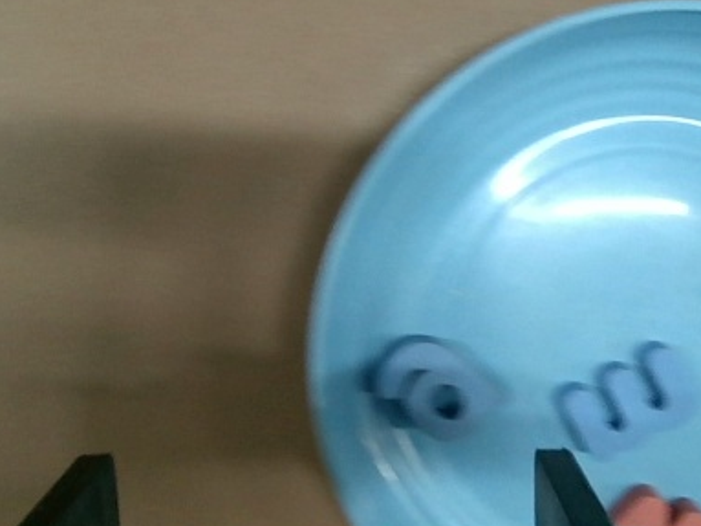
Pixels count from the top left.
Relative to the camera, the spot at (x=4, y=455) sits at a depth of 9.1 inches.
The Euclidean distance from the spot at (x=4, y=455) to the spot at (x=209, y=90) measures 5.2 inches.
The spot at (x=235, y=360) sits 8.9 inches from the camera.
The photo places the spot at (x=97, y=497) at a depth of 5.7 inches.
